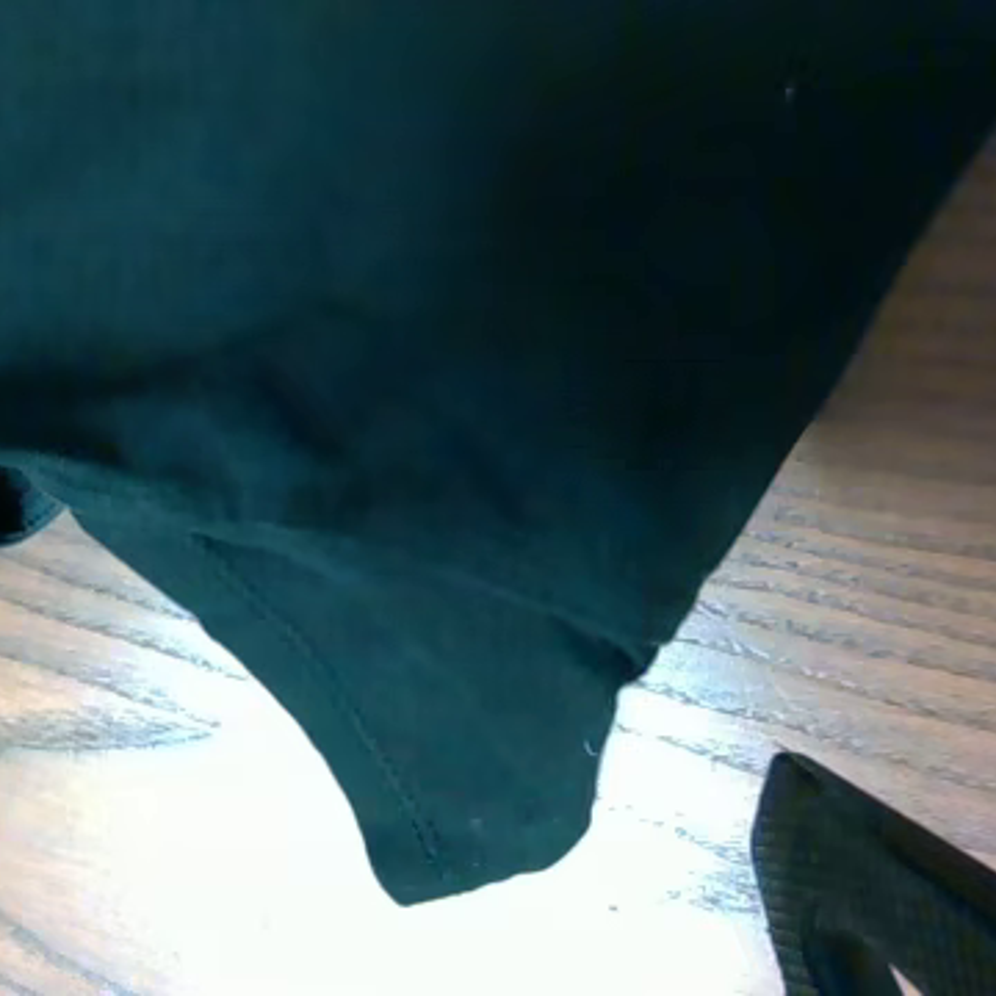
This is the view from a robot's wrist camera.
sideways and vertical correction to aim the gripper at the black garment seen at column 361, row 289 in centimetres? -> left by 0.2 cm, up by 4.1 cm
How far back from the lens is the black garment in centimetres? -> 14.5 cm
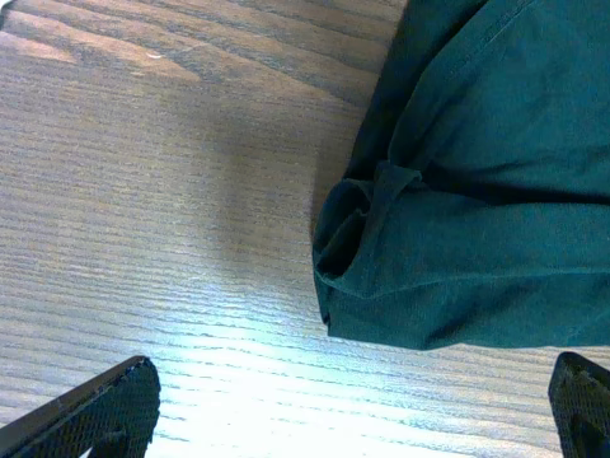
How far back from the lens is the garment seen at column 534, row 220 in centimetres? -> 21.5 cm
